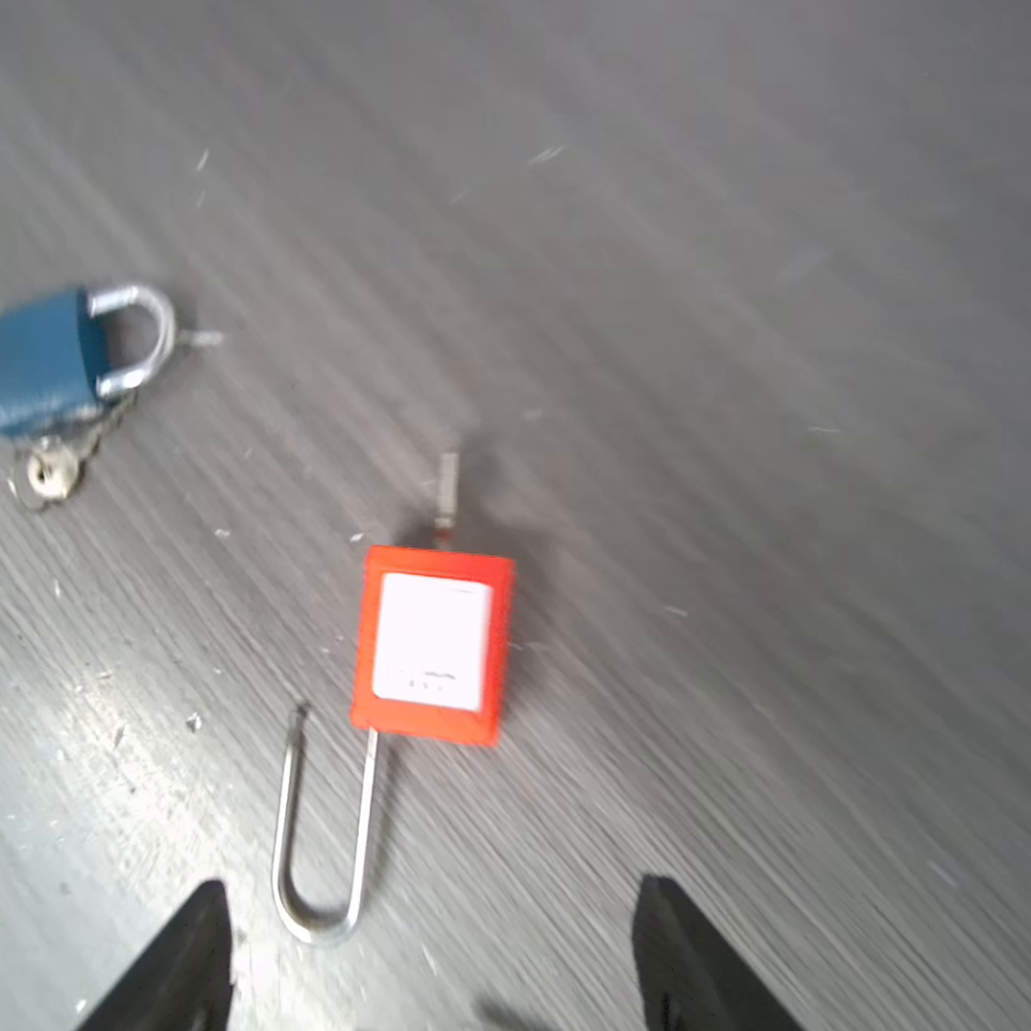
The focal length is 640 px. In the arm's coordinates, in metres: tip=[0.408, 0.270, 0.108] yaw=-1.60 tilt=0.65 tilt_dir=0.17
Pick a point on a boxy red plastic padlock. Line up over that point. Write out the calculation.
Boxy red plastic padlock: pixel (430, 643)
Where the gripper would land: (480, 789)
Gap right in the picture ~ -0.011 m
Gap up in the picture ~ 0.038 m
Picture right, in the arm's axes = (cos(yaw), sin(yaw)) = (cos(-1.60), sin(-1.60)) = (-0.029, -1.000)
Picture up, in the arm's axes = (-sin(yaw), cos(yaw)) = (1.000, -0.029)
Move = gap right * picture right + gap up * picture up = -0.011 * (-0.029, -1.000) + 0.038 * (1.000, -0.029) = (0.038, 0.010) m
Target = tip + move = (0.408, 0.270) + (0.038, 0.010) = (0.446, 0.280) m
Length of the move = sqrt(0.038**2 + 0.010**2) = 0.039 m
Lined up to begin with (within 0.02 m)? 0.039 >= 0.02, so no
